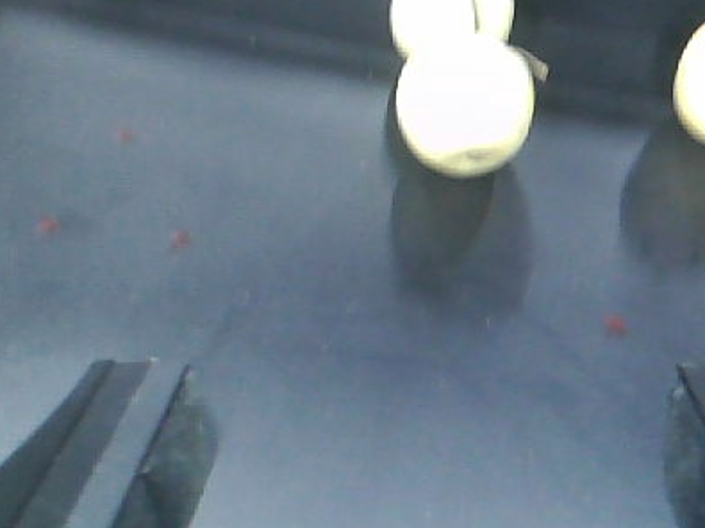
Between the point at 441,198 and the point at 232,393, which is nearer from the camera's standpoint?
the point at 232,393

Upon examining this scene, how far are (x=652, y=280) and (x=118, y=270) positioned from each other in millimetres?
296

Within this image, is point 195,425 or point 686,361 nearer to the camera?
point 195,425

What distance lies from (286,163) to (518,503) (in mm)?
248

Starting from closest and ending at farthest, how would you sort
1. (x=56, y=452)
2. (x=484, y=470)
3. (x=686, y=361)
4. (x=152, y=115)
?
(x=56, y=452), (x=484, y=470), (x=686, y=361), (x=152, y=115)

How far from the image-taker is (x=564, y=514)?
0.409 metres

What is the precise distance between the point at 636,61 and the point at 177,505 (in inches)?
22.73

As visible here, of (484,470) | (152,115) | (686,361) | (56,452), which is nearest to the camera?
(56,452)

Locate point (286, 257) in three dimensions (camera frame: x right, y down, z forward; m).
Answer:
(-0.037, -0.004, 0.500)

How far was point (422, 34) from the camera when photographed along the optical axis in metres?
0.551

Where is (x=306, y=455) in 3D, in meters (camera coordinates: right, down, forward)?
(-0.021, 0.090, 0.428)

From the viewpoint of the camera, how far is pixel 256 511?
41.2 cm

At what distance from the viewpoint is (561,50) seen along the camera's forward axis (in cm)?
61.5

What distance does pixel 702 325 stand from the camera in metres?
0.472

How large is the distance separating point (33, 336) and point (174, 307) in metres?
0.069

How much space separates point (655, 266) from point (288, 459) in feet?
0.765

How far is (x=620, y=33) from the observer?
62.5cm

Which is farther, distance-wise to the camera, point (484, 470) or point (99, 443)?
point (484, 470)

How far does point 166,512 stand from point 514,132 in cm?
42.7

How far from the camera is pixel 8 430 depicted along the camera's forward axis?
436mm

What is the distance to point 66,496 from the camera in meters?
0.089

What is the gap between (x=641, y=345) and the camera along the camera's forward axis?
46.5cm

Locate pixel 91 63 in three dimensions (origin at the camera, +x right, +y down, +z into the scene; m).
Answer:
(-0.173, -0.135, 0.600)
